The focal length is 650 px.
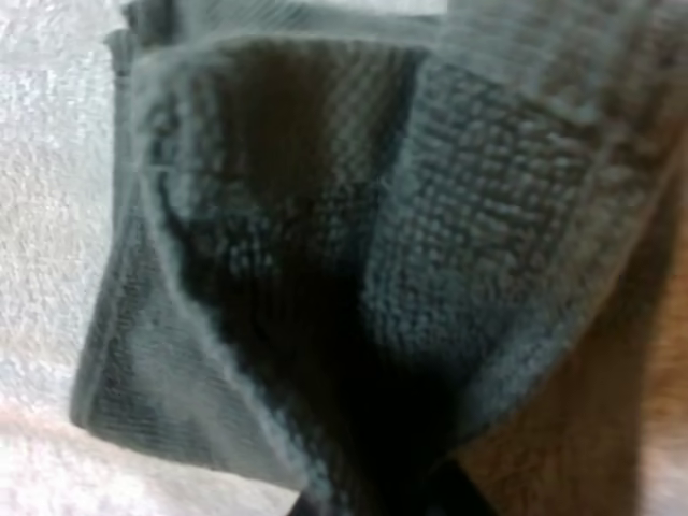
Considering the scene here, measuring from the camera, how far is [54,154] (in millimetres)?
232

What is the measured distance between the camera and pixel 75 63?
0.225 m

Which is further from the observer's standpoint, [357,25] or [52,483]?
[52,483]

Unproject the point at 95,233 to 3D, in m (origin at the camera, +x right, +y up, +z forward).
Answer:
(-0.090, 0.012, 0.232)

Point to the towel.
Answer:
[354,216]

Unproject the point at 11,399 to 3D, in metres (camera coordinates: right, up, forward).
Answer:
(-0.130, -0.050, 0.253)

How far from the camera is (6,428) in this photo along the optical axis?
0.839ft

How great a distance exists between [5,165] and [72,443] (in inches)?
4.16

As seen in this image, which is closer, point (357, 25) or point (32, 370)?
point (357, 25)

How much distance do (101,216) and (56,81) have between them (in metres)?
0.049

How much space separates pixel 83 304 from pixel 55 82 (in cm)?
7.8

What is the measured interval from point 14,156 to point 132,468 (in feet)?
0.396

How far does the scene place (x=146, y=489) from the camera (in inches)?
9.55

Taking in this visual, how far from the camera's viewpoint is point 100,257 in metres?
0.232

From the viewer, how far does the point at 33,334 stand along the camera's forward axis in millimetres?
246

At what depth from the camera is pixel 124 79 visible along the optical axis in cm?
22.1

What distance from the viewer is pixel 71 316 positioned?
24.0 cm
